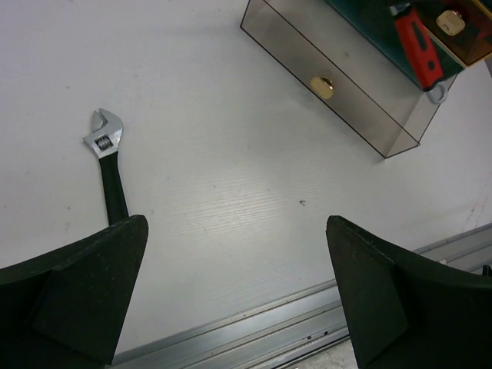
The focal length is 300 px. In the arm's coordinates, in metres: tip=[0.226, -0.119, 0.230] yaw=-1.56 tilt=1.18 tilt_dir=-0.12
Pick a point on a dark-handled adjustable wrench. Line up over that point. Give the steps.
Dark-handled adjustable wrench: at (105, 157)
Spot straight below the gripper: (186, 252)
Gap right in the image ≈ -0.101 m
Gap up in the image ≈ 0.108 m
Image right, in the arm's axes = (cos(yaw), sin(yaw)) = (cos(-1.56), sin(-1.56)) = (0.011, -1.000)
Image up, in the arm's axes = (-sin(yaw), cos(yaw)) = (1.000, 0.011)
Move = gap right · image right + gap up · image up = -0.101 · (0.011, -1.000) + 0.108 · (1.000, 0.011) = (0.107, 0.102) m
Target = tip + move = (0.226, -0.119) + (0.107, 0.102) = (0.333, -0.017) m
Distance to move = √(0.107² + 0.102²) = 0.148 m
Lined up to begin with (within 0.02 m)? 0.148 ≥ 0.02, so no
